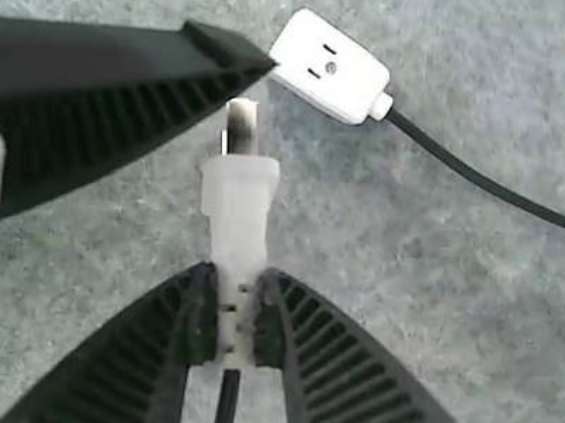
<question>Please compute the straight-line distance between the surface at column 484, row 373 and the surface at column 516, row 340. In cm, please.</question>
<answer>2.2 centimeters</answer>
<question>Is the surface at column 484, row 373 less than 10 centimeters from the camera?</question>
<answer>no</answer>
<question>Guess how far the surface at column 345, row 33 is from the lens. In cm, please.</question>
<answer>29.5 centimeters</answer>
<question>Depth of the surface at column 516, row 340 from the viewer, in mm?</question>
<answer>304 millimeters</answer>
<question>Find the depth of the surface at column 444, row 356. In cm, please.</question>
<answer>30.0 centimeters</answer>
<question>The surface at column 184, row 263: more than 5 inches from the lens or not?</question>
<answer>yes</answer>
